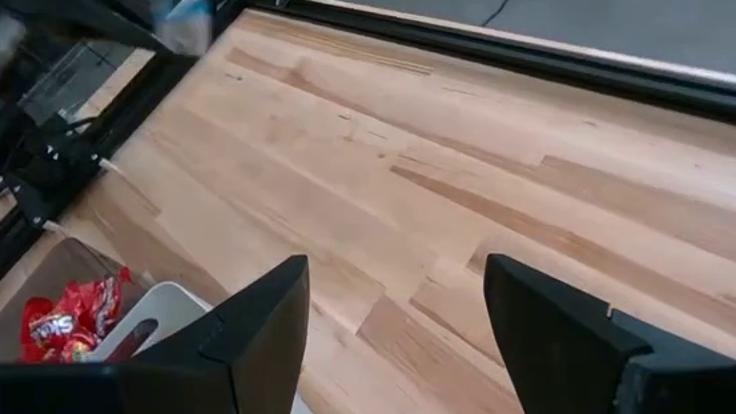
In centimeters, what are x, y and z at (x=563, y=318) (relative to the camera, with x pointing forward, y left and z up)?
(7.2, -3.3, -1.9)

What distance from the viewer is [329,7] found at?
1.785ft

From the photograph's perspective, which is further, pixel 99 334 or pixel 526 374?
pixel 99 334

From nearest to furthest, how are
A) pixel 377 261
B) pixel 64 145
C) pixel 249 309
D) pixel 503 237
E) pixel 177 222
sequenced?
pixel 249 309 → pixel 503 237 → pixel 377 261 → pixel 177 222 → pixel 64 145

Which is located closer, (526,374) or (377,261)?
(526,374)

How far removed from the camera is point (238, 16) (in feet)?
2.130

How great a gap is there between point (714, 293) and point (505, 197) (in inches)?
5.64

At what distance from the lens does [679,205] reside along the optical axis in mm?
292

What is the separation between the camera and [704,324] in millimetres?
258

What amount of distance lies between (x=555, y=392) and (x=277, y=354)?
4.9 centimetres

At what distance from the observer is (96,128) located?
24.24 inches

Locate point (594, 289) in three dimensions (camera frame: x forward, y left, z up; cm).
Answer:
(28.9, -15.1, -5.5)

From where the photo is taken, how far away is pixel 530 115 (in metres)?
0.371

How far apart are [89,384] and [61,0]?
31.8 centimetres

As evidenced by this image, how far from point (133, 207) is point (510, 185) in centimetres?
44.4

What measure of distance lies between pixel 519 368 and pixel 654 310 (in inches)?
9.34

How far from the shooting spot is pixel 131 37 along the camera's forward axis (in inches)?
11.28

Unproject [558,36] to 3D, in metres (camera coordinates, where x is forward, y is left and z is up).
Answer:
(1.485, -0.662, 0.593)

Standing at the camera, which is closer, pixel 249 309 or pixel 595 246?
pixel 249 309

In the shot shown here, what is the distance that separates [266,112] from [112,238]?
0.792ft

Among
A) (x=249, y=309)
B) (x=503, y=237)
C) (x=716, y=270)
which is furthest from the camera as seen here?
(x=503, y=237)

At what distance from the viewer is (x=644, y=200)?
0.303 m

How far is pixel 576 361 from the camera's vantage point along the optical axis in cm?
6.9
